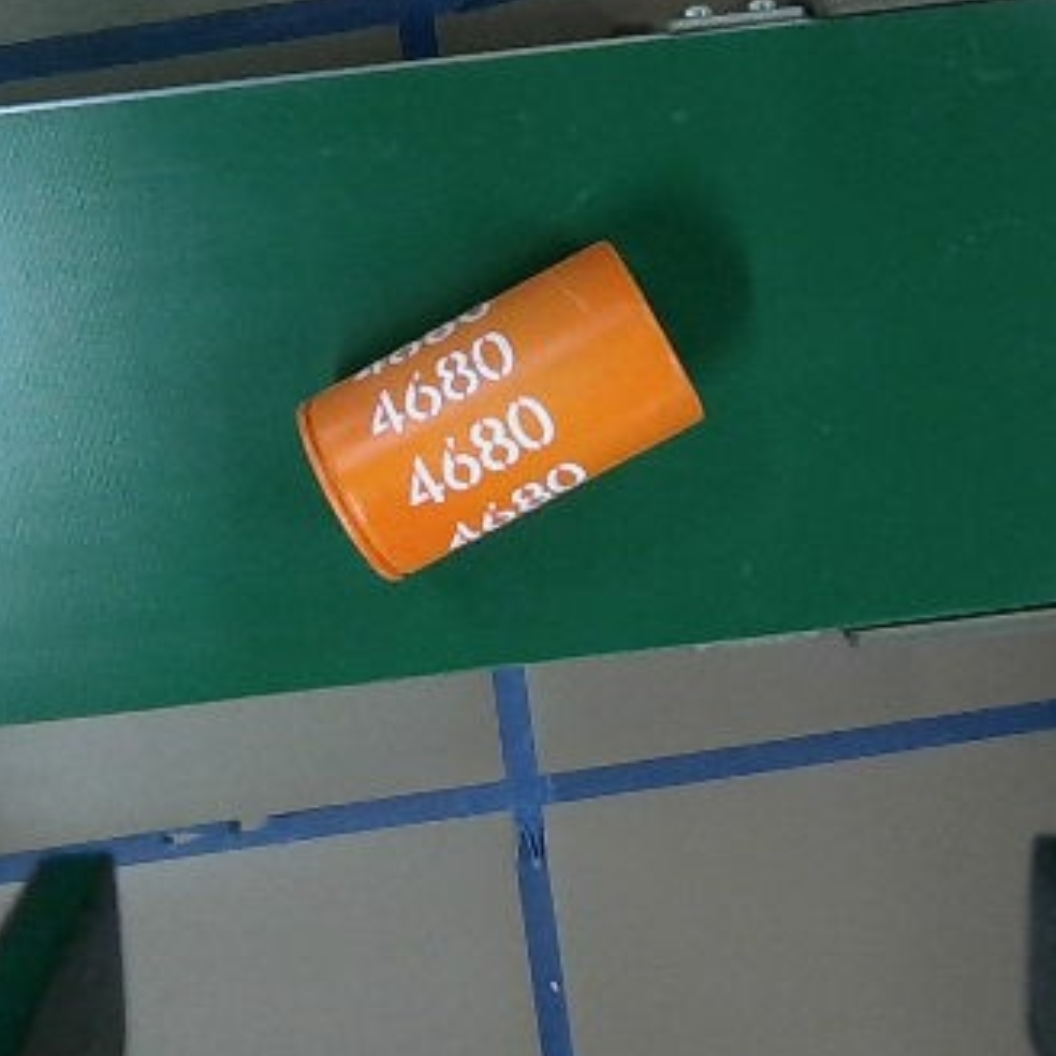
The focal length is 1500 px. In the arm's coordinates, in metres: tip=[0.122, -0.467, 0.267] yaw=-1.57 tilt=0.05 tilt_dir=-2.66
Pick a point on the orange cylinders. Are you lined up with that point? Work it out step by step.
Orange cylinders: pixel (500, 413)
Where the gripper would land: (490, 477)
Offset right in the picture ≈ 0.002 m
Offset up in the picture ≈ 0.014 m
Picture right, in the arm's axes = (cos(yaw), sin(yaw)) = (cos(-1.57), sin(-1.57)) = (0.001, -1.000)
Picture up, in the arm's axes = (-sin(yaw), cos(yaw)) = (1.000, 0.001)
Move = offset right × picture right + offset up × picture up = 0.002 × (0.001, -1.000) + 0.014 × (1.000, 0.001) = (0.014, -0.002) m
Target = tip + move = (0.122, -0.467) + (0.014, -0.002) = (0.136, -0.469) m
Length of the move = √(0.014² + (-0.002)²) = 0.014 m
Lined up (within 0.02 m)? 0.014 < 0.02, so yes
